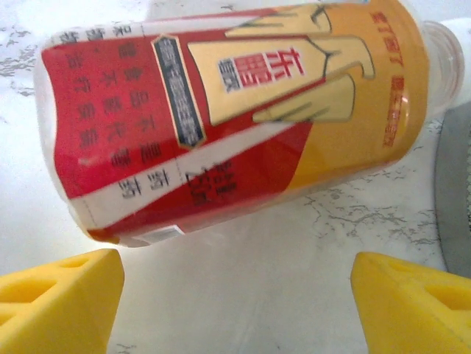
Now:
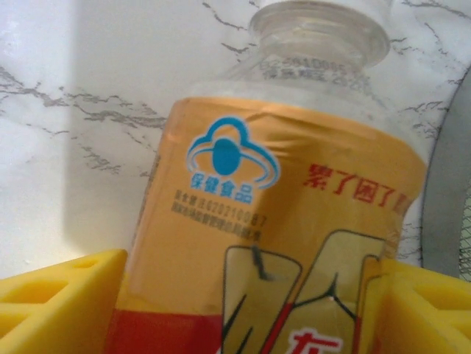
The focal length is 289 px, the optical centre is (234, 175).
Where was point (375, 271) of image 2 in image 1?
on the gripper
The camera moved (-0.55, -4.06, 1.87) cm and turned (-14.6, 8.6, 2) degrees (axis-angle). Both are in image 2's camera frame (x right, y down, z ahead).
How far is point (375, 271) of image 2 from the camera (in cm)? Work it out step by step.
Same point in image 1: it moves with the camera, so can't triangulate
Depth ≈ 6.3 cm
